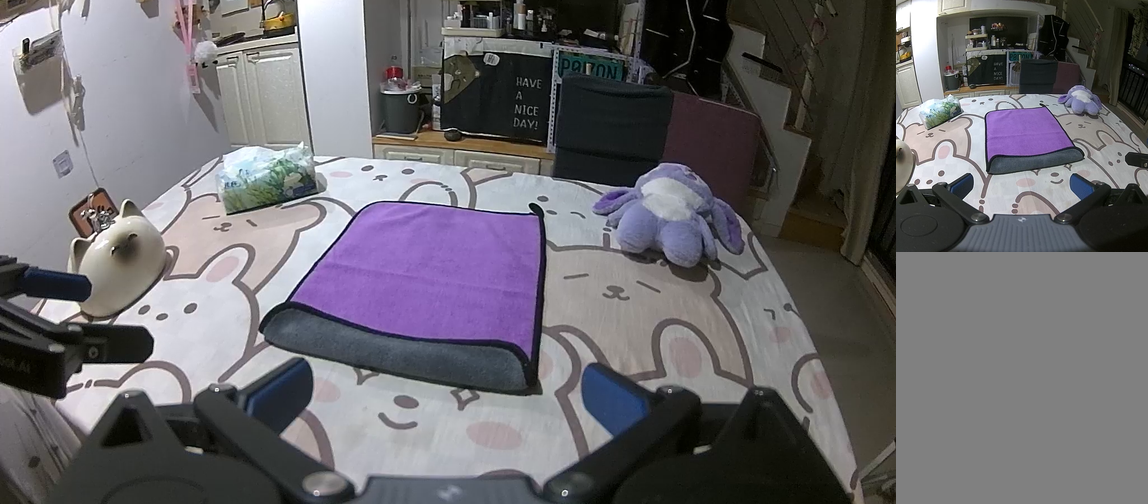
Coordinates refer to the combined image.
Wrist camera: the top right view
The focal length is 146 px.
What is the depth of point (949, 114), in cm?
55.5
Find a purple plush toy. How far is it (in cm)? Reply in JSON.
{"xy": [1080, 101], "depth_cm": 64.1}
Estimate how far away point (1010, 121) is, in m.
0.572
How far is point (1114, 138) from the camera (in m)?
0.545
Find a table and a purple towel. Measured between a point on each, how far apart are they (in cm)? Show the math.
Table: at (1110, 134), depth ~ 56.1 cm
Purple towel: at (1028, 130), depth ~ 53.5 cm
Gap in the image plane ~ 36.9 cm
Depth gap = 56.1 - 53.5 = 2.6 cm
Straight-line distance = sqrt(gap in the image plane**2 + depth gap**2) = sqrt(36.9**2 + 2.6**2) = 37.0 cm
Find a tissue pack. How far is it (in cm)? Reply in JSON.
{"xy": [941, 113], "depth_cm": 51.8}
